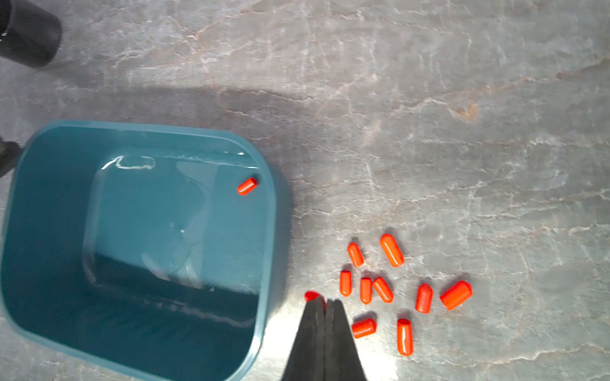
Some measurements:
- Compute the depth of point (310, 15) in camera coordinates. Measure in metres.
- Depth: 0.236 m.
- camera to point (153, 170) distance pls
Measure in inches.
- I'd say 10.8 in.
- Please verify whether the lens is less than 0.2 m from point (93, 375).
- nope
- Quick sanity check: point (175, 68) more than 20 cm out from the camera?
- yep
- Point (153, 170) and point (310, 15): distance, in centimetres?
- My estimate is 21.3 cm.
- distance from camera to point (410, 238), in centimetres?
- 20.8 cm, roughly.
